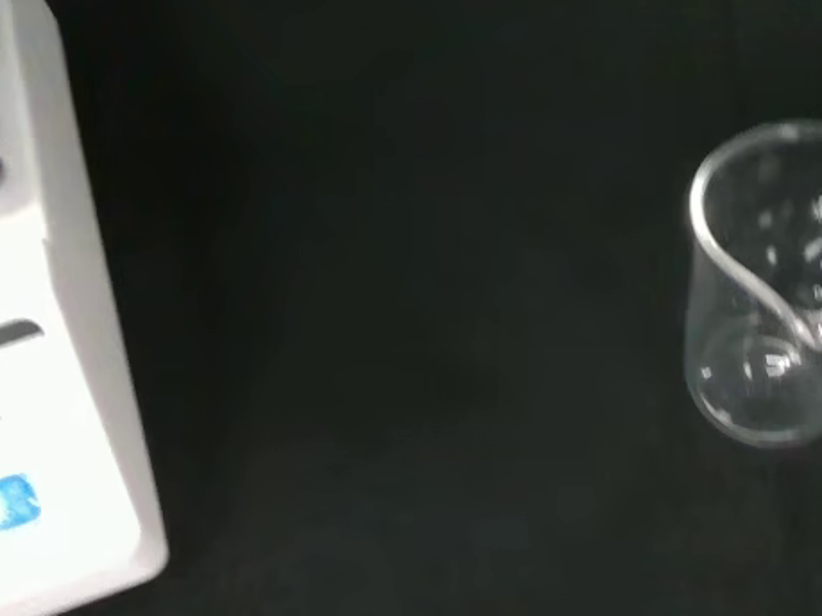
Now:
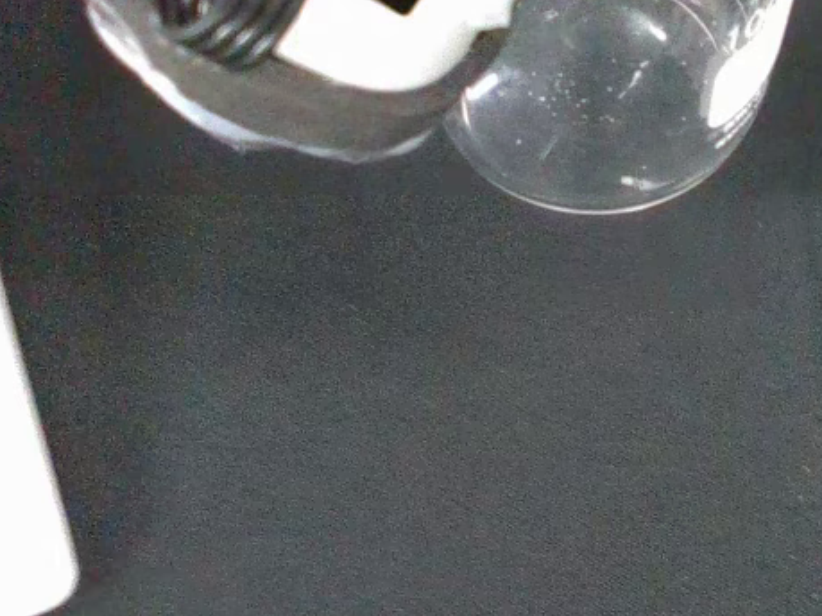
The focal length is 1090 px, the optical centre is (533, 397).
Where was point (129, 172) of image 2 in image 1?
[216, 245]
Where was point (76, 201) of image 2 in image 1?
[172, 267]
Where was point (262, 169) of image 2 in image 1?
[323, 244]
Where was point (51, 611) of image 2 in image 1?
[139, 586]
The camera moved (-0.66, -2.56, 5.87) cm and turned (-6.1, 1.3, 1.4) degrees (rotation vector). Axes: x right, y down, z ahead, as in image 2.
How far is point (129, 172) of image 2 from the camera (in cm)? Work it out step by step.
In image 1: (216, 245)
Lens distortion: small
Without the rotation = (216, 245) rotated by (6.1, -1.3, -1.4) degrees = (177, 131)
Shift in x = 177 - 129 = 48 px
Pixels from centre = 177 - 533 = -356 px
Depth = (focal length * move right - pixels from centre * move ahead) / shift = (1090 * (-0.66) - (-356) * 5.87) / 48 = (-719.4 - (-2089.72)) / 48 = 1370.32 / 48 = 28.5 cm
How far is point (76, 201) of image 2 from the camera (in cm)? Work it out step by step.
In image 1: (172, 267)
Lens distortion: small
Without the rotation = (172, 267) rotated by (6.1, -1.3, -1.4) degrees = (133, 155)
Shift in x = 133 - 76 = 57 px
Pixels from centre = 133 - 533 = -400 px
Depth = (focal length * move right - pixels from centre * move ahead) / shift = (1090 * (-0.66) - (-400) * 5.87) / 57 = (-719.4 - (-2348)) / 57 = 1628.6 / 57 = 28.6 cm
